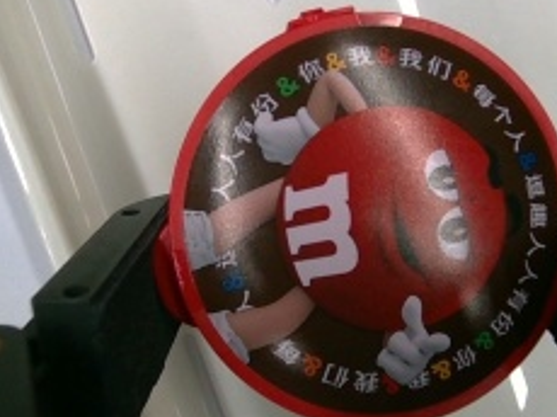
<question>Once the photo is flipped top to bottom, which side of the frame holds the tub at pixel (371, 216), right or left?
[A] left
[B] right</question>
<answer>B</answer>
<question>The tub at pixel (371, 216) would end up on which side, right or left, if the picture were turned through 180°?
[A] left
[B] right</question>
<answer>A</answer>
